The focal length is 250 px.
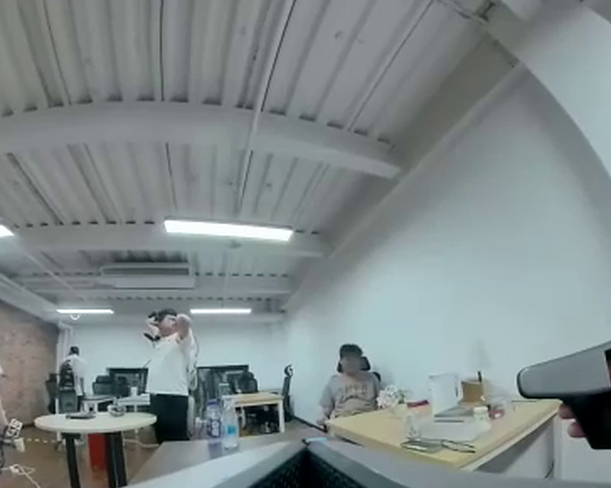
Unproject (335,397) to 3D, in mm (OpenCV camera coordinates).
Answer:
(290, 1435, 2075)

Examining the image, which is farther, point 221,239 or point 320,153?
point 221,239

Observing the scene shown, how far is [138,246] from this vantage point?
2928mm

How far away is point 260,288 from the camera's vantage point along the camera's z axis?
500.9 cm

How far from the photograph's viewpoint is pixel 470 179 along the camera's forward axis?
5.776ft

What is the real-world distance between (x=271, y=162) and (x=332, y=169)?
640 millimetres

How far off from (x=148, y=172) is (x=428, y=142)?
2.595 metres

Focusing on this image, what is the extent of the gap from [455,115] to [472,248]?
1044mm

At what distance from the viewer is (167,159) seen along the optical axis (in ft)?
7.550

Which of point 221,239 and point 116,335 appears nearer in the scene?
point 221,239

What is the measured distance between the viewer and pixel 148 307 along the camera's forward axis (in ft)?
14.675

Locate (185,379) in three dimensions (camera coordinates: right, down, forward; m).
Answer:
(-1.056, 1.123, 1.857)

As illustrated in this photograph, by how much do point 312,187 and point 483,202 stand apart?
179.4 cm

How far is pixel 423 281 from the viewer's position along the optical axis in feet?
6.839

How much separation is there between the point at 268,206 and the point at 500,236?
8.125 feet

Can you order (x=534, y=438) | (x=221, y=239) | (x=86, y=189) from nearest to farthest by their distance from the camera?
(x=534, y=438) < (x=86, y=189) < (x=221, y=239)

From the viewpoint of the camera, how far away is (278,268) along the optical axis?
4.944 metres

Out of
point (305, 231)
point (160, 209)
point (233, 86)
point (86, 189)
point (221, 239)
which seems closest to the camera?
point (233, 86)

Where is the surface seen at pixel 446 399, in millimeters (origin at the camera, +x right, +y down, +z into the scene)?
(752, 774, 1043)

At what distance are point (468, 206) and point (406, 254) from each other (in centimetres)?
75.6

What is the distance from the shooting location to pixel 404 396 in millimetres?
1172

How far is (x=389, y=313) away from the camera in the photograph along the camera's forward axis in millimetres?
2434

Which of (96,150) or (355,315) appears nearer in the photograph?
(96,150)
